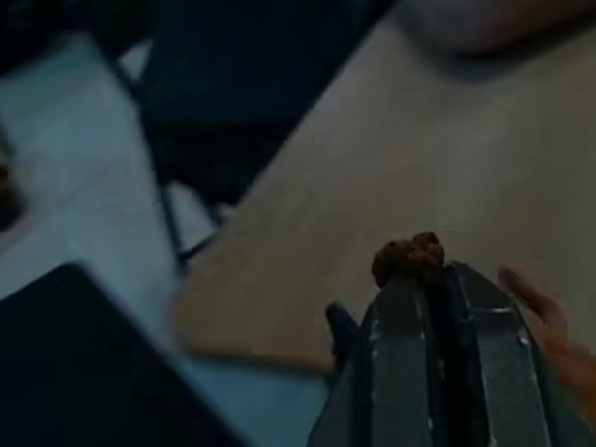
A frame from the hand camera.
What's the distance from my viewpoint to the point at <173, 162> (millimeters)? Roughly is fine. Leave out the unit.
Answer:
1048
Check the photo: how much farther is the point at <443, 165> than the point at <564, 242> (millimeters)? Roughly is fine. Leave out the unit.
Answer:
71
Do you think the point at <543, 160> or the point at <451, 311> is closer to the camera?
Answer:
point at <451, 311>
